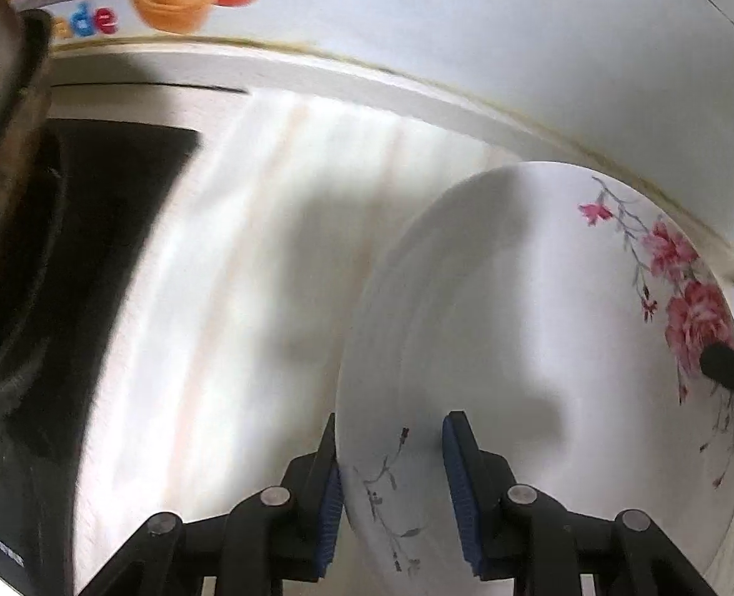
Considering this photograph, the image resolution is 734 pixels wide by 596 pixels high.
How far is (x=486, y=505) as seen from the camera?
0.072 meters

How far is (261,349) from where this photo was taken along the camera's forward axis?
0.872ft

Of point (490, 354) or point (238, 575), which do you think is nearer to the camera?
point (238, 575)

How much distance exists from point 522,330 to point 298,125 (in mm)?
286

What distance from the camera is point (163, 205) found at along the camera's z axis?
28.5 cm

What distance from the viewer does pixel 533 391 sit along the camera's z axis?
0.159 metres

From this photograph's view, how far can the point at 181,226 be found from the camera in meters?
0.284

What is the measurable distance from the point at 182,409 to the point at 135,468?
0.060 m

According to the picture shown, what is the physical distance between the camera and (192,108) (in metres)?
0.328

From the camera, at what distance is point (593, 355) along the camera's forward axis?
0.548 ft

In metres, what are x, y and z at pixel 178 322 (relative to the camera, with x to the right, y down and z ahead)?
(-0.140, 0.016, 0.260)

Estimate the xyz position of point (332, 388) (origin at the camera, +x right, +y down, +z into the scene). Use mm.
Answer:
(-25, 64, 266)

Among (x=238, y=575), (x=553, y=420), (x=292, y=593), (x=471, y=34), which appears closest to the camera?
(x=238, y=575)

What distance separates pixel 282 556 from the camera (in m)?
0.061

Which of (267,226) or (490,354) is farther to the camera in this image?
(267,226)

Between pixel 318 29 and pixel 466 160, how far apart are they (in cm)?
19.7

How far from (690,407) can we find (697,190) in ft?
1.150

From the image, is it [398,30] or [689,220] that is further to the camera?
[689,220]

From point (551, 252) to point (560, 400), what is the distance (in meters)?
0.071

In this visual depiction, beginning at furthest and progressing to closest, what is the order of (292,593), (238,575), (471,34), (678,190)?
1. (678,190)
2. (471,34)
3. (292,593)
4. (238,575)

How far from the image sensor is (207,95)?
0.337 metres

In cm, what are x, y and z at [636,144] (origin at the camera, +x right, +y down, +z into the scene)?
(28.6, -17.3, 31.6)

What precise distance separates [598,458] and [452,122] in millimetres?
336
